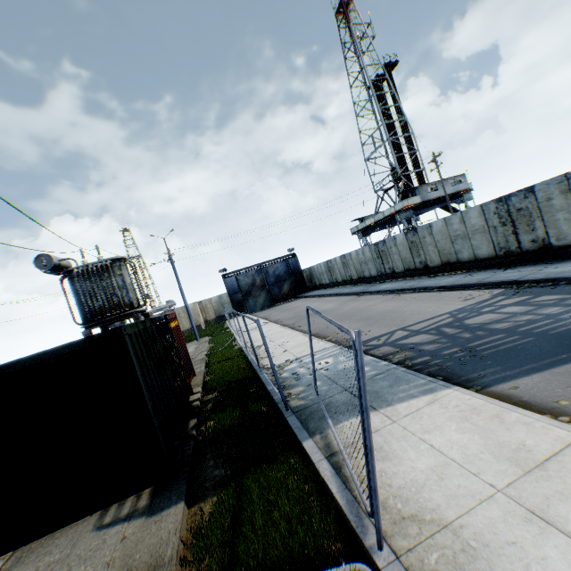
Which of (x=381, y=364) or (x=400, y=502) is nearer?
(x=400, y=502)

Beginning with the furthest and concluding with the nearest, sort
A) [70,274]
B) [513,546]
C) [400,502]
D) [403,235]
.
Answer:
[403,235] → [70,274] → [400,502] → [513,546]

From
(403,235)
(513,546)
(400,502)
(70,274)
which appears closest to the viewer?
(513,546)

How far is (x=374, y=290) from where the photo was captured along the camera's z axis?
2128 cm

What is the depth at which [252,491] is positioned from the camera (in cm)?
423

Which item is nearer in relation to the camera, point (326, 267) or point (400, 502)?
point (400, 502)

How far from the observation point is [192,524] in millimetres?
4297

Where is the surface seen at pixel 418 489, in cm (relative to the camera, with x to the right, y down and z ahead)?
(160, 244, 342)

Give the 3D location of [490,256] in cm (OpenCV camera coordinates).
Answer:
(1088, -154, 1517)

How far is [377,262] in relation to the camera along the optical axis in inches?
982

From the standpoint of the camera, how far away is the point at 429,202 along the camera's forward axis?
106 ft

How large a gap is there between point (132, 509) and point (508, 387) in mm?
6856

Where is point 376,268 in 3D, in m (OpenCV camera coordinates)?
(8.13, -1.47, 25.39)

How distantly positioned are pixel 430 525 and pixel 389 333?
791cm

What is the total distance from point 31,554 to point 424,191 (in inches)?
1447

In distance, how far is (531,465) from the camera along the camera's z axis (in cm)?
325

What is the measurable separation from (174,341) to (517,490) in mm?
9766

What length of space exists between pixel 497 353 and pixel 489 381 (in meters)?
1.32

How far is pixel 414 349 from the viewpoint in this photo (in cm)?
823

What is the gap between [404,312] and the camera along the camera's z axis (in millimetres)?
12719

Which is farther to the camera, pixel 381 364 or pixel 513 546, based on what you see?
pixel 381 364

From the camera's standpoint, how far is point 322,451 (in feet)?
15.4

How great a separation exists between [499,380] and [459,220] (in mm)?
13459
